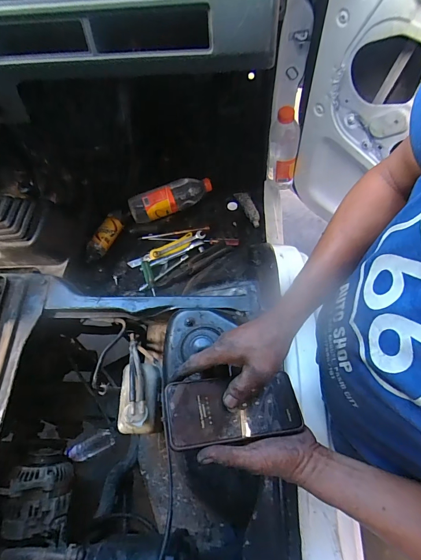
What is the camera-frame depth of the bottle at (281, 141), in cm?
90.9
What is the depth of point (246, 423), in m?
0.414
